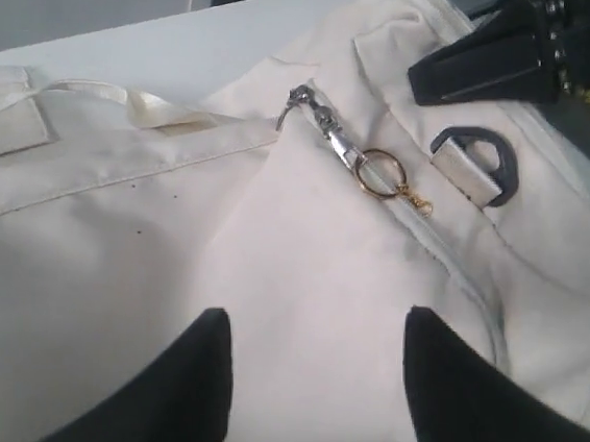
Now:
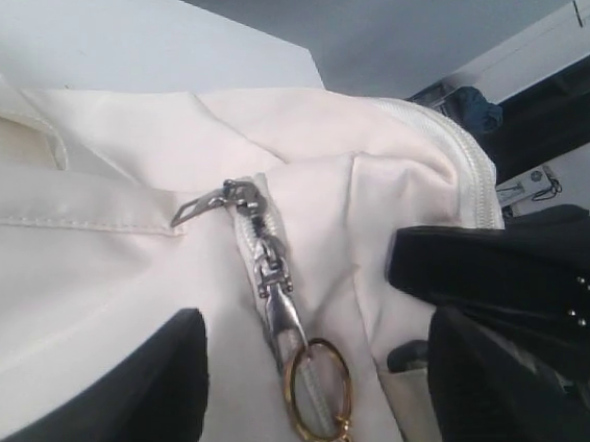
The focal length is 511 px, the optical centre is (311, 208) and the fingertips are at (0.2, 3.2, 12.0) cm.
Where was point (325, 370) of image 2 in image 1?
[383, 164]
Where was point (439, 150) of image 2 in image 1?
[405, 4]
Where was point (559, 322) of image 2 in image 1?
[529, 72]
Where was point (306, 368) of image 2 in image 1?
[367, 164]
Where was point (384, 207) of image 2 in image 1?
[390, 59]
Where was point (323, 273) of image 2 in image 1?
[362, 114]
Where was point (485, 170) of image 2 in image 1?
[438, 0]
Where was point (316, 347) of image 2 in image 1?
[370, 153]
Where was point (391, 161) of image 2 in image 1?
[379, 29]
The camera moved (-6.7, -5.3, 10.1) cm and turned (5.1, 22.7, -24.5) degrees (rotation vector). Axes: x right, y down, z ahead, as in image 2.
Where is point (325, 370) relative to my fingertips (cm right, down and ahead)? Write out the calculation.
In image 1: (383, 164)
Lens distortion: small
Corrected for the turn = (383, 164) rotated by (-5.1, -22.7, 24.5) degrees = (186, 199)
Shift in y = 199 - 370 = -171 px
Pixels from centre = 199 - 208 = -9 px
Depth = (focal length * move down - pixels from centre * move ahead) / shift = (511 * (-5.3) - (-9) * 10.1) / (-171) = (-2708.3 - (-90.9)) / (-171) = -2617.4 / (-171) = 15.3 cm
Right of the camera = (x - centre x) * depth / focal length = (325 - 311) * 15.3 / 511 = 0.4 cm
Down from the camera = (y - centre y) * depth / focal length = (370 - 208) * 15.3 / 511 = 4.9 cm
Offset = (right, down, depth) - fingertips = (0.4, 4.9, 15.3) - (0.2, 3.2, 12.0) = (0.2, 1.7, 3.3) cm
Between the fingers? no
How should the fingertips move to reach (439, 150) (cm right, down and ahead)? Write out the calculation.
In image 1: (405, 4)
Lens distortion: small
Corrected for the turn = (405, 4) rotated by (-5.1, -22.7, 24.5) degrees = (270, 70)
Shift in x = 270 - 439 = -169 px
Pixels from centre = 270 - 311 = -41 px
Depth = (focal length * move right - pixels from centre * move ahead) / shift = (511 * (-6.7) - (-41) * 10.1) / (-169) = (-3423.7 - (-414.1)) / (-169) = -3009.6 / (-169) = 17.8 cm
Right of the camera = (x - centre x) * depth / focal length = (439 - 311) * 17.8 / 511 = 4.5 cm
Down from the camera = (y - centre y) * depth / focal length = (150 - 208) * 17.8 / 511 = -2.0 cm
Offset = (right, down, depth) - fingertips = (4.5, -2.0, 17.8) - (0.2, 3.2, 12.0) = (4.3, -5.2, 5.8) cm
Between the fingers? no
